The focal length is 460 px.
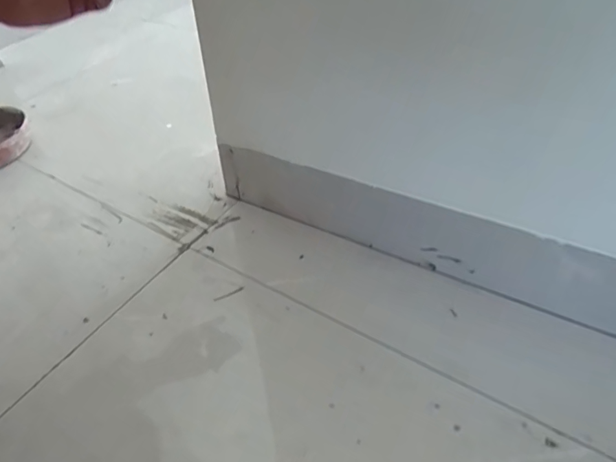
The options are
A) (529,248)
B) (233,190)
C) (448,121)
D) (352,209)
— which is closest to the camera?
(448,121)

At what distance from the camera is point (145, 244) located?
2.004 feet

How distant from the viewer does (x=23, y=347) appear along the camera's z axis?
0.501m

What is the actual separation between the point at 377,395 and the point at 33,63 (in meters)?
1.183

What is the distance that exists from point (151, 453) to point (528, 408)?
0.355 m

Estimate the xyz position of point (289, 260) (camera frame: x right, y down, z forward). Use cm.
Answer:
(-2.5, 3.8, 58.9)

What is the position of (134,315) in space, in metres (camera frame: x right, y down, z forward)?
(-0.208, 0.101, 0.529)

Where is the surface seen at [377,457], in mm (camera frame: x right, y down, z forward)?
(61, 201, 411)

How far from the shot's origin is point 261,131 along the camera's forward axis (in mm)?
573

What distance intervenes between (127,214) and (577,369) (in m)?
0.587

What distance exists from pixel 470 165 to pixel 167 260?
1.256ft

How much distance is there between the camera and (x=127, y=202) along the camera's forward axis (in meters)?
0.690

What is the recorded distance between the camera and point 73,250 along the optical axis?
605mm

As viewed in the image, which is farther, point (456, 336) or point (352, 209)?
point (352, 209)

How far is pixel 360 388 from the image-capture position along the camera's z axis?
459 mm

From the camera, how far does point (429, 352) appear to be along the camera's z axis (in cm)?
48.8

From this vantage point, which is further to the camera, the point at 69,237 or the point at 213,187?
the point at 213,187

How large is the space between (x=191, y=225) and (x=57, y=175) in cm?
30.9

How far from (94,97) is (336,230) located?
715 millimetres

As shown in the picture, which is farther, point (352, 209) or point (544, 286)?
point (352, 209)

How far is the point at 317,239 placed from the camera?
2.025ft

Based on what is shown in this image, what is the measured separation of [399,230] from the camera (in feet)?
1.825

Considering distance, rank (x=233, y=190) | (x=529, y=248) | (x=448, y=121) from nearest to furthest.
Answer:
(x=448, y=121) < (x=529, y=248) < (x=233, y=190)
